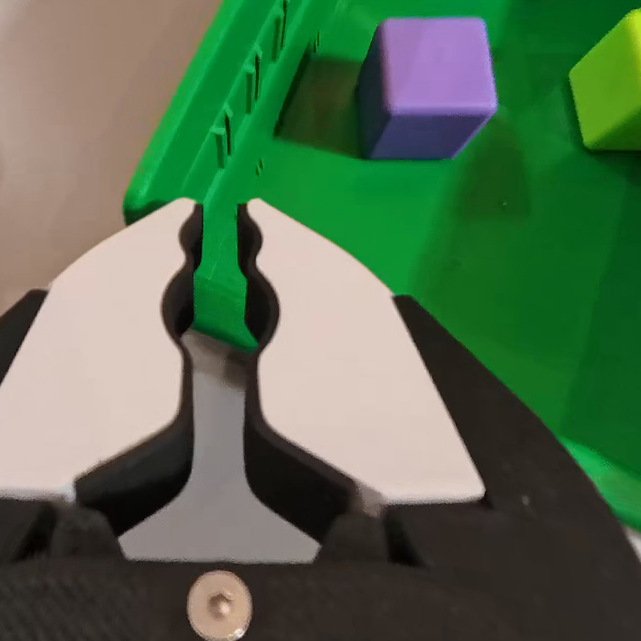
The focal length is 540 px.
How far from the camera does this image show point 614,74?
231 millimetres

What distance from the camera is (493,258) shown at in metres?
0.24

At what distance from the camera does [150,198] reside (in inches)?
4.81

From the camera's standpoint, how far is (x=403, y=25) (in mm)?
199

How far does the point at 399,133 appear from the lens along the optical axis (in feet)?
0.69

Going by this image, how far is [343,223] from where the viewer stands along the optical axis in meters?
0.23

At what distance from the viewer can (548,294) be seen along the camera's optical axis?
0.798ft

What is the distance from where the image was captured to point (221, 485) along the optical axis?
21.1 cm

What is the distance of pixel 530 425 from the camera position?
84mm

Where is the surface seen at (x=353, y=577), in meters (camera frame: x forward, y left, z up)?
(0.059, -0.002, -0.024)
